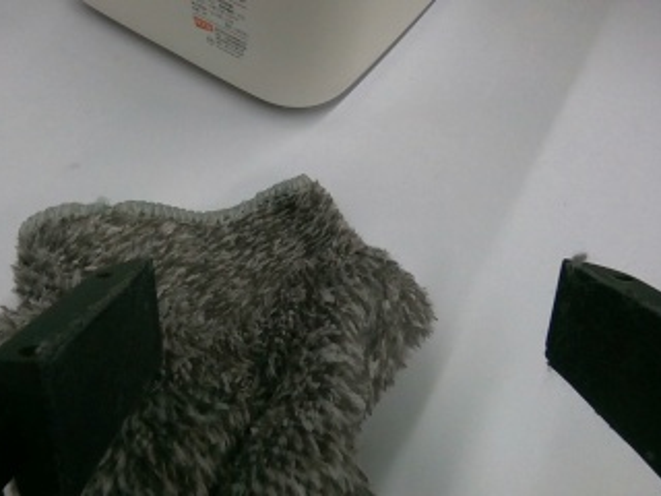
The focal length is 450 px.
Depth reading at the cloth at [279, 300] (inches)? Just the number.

4.8

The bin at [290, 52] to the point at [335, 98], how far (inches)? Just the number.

2.2

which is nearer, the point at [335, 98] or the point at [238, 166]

point at [238, 166]

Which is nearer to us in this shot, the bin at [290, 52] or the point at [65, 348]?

point at [65, 348]

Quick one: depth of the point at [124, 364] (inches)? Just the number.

3.0

